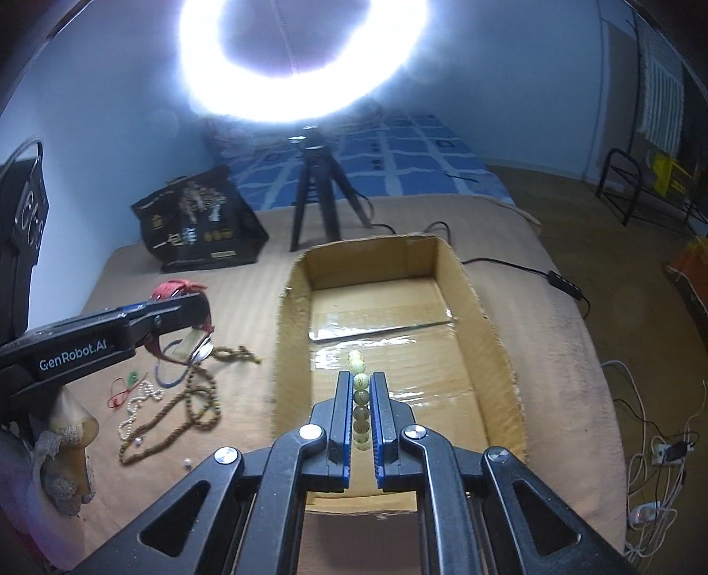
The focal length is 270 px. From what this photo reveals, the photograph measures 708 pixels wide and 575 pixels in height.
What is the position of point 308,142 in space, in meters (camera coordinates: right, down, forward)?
(-0.055, -0.191, 0.271)

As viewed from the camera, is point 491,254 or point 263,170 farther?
point 263,170

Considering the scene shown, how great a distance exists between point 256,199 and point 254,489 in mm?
655

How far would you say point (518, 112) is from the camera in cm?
107.0

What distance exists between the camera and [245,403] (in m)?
0.257

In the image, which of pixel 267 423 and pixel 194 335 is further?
pixel 267 423

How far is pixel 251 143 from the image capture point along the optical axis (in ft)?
2.948

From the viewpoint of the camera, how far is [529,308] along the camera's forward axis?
29.2 centimetres

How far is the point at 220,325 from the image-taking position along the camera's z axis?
0.331 meters

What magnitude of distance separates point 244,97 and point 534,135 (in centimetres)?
174.6

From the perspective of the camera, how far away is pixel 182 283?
0.146 m

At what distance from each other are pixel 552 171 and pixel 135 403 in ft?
7.132

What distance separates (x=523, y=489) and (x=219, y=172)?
0.427 metres

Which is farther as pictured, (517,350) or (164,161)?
(164,161)

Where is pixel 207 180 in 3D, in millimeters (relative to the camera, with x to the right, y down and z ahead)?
(-215, -184, 322)

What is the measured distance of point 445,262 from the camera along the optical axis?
29.0 centimetres

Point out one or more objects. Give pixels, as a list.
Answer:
- power strip [664,451]
- brown bead necklace [195,407]
- cream bead bracelet [359,389]

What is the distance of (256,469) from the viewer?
0.061 meters
